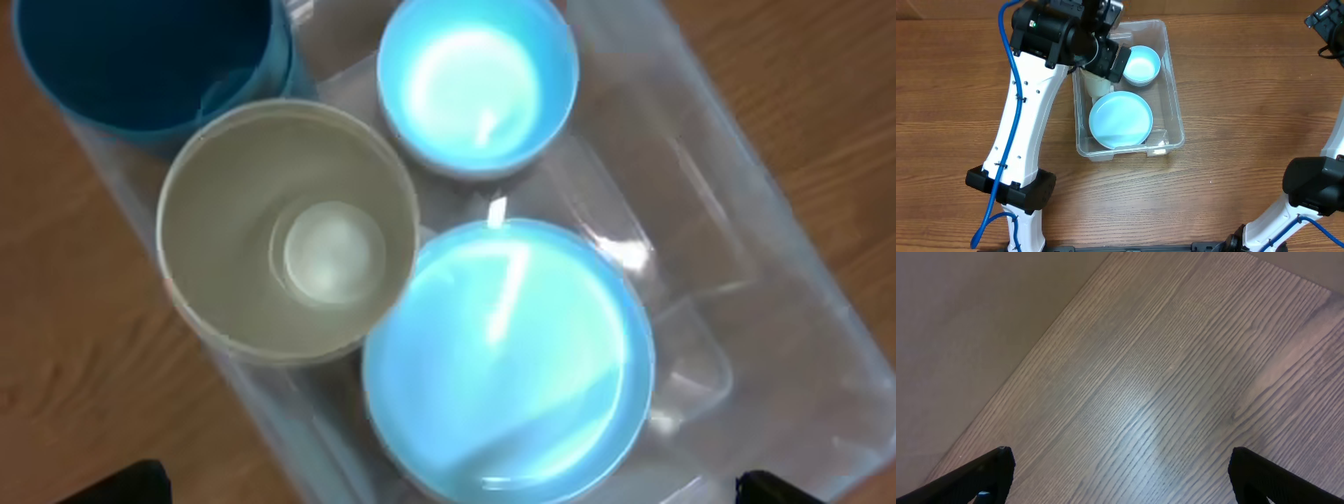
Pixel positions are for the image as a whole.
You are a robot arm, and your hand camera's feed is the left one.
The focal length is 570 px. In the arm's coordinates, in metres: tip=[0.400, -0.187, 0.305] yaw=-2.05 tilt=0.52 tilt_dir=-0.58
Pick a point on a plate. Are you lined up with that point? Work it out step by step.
Plate: pixel (506, 365)
Where the gripper would land: (429, 365)
Error right in the image: about 0.052 m
Error up in the image: about 0.001 m
Image right, in the arm's axes = (cos(yaw), sin(yaw)) = (cos(-2.05), sin(-2.05)) = (-0.461, -0.887)
Image up, in the arm's axes = (-sin(yaw), cos(yaw)) = (0.887, -0.461)
Move = error right * image right + error up * image up = 0.052 * (-0.461, -0.887) + 0.001 * (0.887, -0.461) = (-0.023, -0.047) m
New position = tip + move = (0.400, -0.187) + (-0.023, -0.047) = (0.377, -0.234) m
Length of the move = sqrt((-0.023)^2 + (-0.047)^2) = 0.052 m
Lined up (within 0.02 m)? 0.052 >= 0.02, so no
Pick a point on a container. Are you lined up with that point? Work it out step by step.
Container: pixel (807, 374)
Where the gripper would land: (429, 365)
Error right in the image: about 0.232 m
Error up in the image: about 0.000 m
Image right, in the arm's axes = (cos(yaw), sin(yaw)) = (cos(-2.05), sin(-2.05)) = (-0.461, -0.887)
Image up, in the arm's axes = (-sin(yaw), cos(yaw)) = (0.887, -0.461)
Move = error right * image right + error up * image up = 0.232 * (-0.461, -0.887) + 0.000 * (0.887, -0.461) = (-0.107, -0.206) m
New position = tip + move = (0.400, -0.187) + (-0.107, -0.206) = (0.293, -0.393) m
Length of the move = sqrt((-0.107)^2 + (-0.206)^2) = 0.232 m
Lined up (within 0.02 m)? 0.232 >= 0.02, so no
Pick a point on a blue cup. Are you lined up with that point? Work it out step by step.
Blue cup: pixel (146, 47)
Where the gripper would land: (429, 365)
Error right in the image: about -0.135 m
Error up in the image: about 0.153 m
Image right, in the arm's axes = (cos(yaw), sin(yaw)) = (cos(-2.05), sin(-2.05)) = (-0.461, -0.887)
Image up, in the arm's axes = (-sin(yaw), cos(yaw)) = (0.887, -0.461)
Move = error right * image right + error up * image up = -0.135 * (-0.461, -0.887) + 0.153 * (0.887, -0.461) = (0.198, 0.049) m
New position = tip + move = (0.400, -0.187) + (0.198, 0.049) = (0.598, -0.138) m
Length of the move = sqrt(0.198^2 + 0.049^2) = 0.204 m
Lined up (within 0.02 m)? 0.204 >= 0.02, so no
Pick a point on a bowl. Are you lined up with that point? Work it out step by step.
Bowl: pixel (475, 74)
Where the gripper would land: (429, 365)
Error right in the image: about 0.027 m
Error up in the image: about 0.187 m
Image right, in the arm's axes = (cos(yaw), sin(yaw)) = (cos(-2.05), sin(-2.05)) = (-0.461, -0.887)
Image up, in the arm's axes = (-sin(yaw), cos(yaw)) = (0.887, -0.461)
Move = error right * image right + error up * image up = 0.027 * (-0.461, -0.887) + 0.187 * (0.887, -0.461) = (0.153, -0.110) m
New position = tip + move = (0.400, -0.187) + (0.153, -0.110) = (0.553, -0.297) m
Length of the move = sqrt(0.153^2 + (-0.110)^2) = 0.188 m
Lined up (within 0.02 m)? 0.188 >= 0.02, so no
